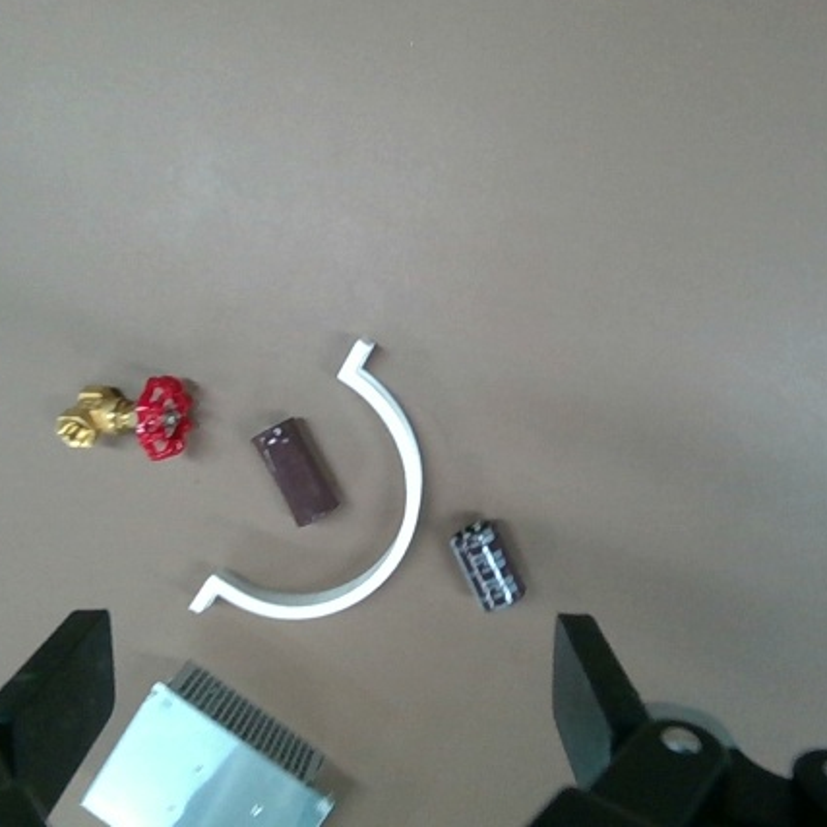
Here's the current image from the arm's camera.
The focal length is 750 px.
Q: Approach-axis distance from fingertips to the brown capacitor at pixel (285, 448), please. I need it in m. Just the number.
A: 0.282
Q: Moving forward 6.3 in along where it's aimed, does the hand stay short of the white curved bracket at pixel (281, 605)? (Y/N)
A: Y
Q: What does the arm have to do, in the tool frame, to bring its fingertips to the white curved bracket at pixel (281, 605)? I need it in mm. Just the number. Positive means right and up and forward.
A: -50, -107, 287
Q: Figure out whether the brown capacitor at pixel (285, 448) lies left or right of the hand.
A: left
